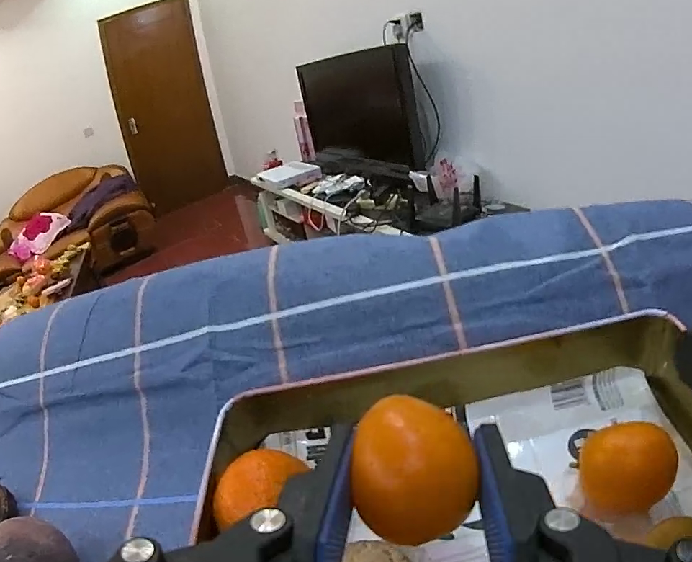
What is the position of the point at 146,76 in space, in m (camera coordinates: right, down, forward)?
(-1.934, -1.944, 3.553)

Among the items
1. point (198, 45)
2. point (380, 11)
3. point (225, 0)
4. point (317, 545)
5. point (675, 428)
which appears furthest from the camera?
point (198, 45)

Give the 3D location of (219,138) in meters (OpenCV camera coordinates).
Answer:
(-1.289, -1.420, 4.134)

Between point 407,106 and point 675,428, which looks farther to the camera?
point 407,106

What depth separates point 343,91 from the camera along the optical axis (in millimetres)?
1648

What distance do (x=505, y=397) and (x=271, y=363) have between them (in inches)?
4.59

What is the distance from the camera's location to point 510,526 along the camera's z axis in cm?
7.0

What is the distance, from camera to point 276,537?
0.236 feet

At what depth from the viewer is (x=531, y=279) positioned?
0.686 feet

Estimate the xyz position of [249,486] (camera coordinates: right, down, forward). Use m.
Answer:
(-0.035, 0.068, 0.135)

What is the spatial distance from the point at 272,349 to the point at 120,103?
4.263 meters

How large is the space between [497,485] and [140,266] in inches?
129.59

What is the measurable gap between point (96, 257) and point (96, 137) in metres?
1.416

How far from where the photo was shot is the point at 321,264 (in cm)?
24.0

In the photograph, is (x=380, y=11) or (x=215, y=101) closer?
(x=380, y=11)

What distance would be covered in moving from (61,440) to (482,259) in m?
0.279

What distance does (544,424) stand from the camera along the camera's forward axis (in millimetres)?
177

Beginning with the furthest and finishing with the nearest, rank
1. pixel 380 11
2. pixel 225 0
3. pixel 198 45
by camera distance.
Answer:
1. pixel 198 45
2. pixel 225 0
3. pixel 380 11

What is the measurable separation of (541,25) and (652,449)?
1.191m

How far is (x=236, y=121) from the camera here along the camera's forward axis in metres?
3.616

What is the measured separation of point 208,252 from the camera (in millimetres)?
2891

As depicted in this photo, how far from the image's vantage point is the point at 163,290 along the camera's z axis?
25.5 centimetres

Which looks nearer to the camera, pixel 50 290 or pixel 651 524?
pixel 651 524
